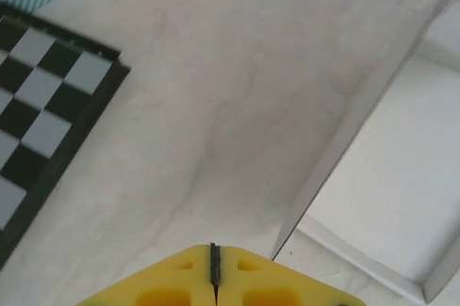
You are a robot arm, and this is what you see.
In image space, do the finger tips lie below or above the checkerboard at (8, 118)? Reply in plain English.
The finger tips appear below the checkerboard at (8, 118) in the frame.
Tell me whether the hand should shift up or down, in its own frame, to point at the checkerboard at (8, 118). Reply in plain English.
It's down in the gripper's frame.
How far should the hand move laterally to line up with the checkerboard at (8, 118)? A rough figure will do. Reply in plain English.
Close to 22 cm to the left.
